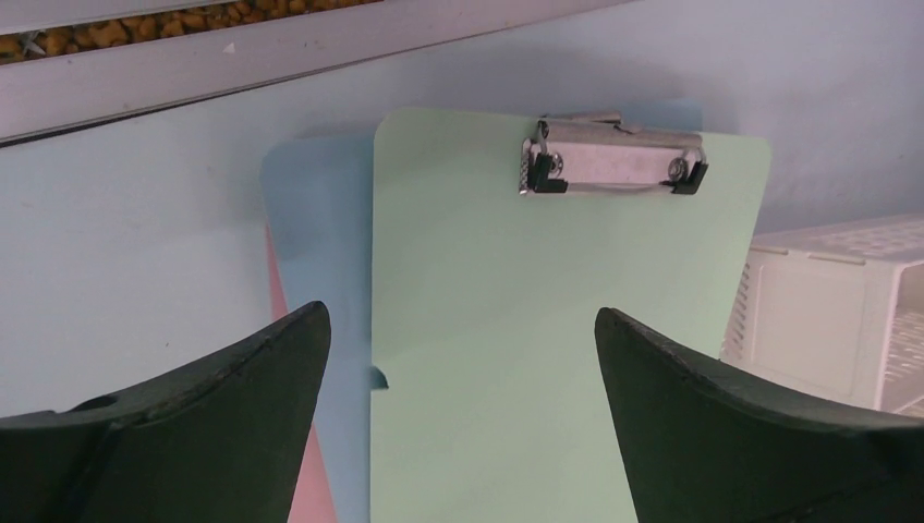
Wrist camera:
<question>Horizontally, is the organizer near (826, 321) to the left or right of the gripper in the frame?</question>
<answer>Right.</answer>
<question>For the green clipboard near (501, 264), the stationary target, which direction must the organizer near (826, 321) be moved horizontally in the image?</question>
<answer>Left.</answer>
